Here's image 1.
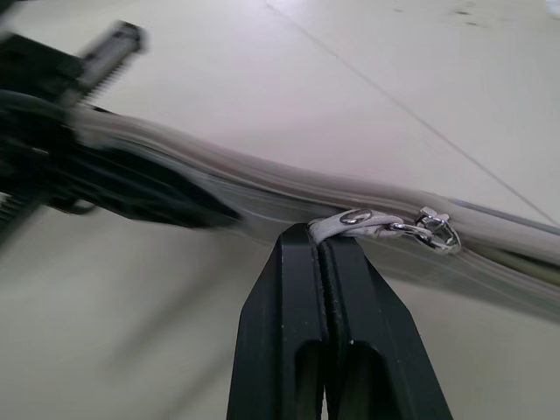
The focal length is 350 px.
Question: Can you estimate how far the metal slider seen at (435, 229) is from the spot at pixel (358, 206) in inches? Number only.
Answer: 0.7

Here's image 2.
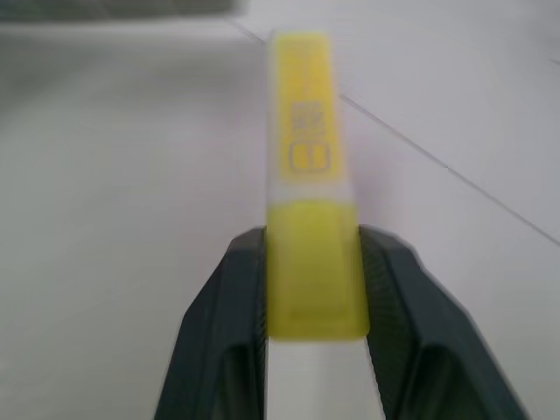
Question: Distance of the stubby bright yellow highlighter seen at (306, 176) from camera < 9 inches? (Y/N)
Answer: Y

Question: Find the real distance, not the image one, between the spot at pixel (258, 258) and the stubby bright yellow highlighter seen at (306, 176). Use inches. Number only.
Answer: 1.2

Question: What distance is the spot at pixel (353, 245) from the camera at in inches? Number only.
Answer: 3.4

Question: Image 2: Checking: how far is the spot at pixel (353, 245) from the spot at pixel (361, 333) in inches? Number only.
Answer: 0.8

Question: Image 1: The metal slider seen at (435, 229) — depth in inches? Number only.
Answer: 3.2

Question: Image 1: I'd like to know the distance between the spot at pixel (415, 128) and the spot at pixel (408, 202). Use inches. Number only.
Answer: 9.3

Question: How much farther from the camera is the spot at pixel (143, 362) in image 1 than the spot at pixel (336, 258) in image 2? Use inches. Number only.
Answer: 3.0

